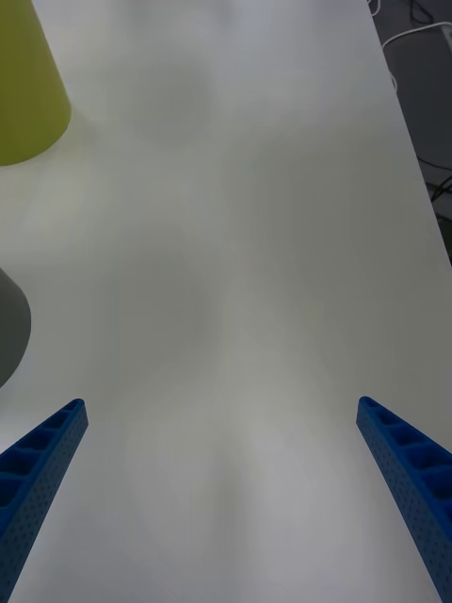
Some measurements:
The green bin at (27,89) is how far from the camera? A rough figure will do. Around 41 cm
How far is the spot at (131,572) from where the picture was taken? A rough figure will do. Around 30 cm
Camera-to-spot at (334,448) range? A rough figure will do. Around 32 cm
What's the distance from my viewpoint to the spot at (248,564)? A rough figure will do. Around 30 cm
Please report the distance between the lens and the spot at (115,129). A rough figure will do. Around 49 cm
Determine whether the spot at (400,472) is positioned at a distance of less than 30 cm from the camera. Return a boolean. True
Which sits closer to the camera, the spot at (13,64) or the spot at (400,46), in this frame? The spot at (13,64)
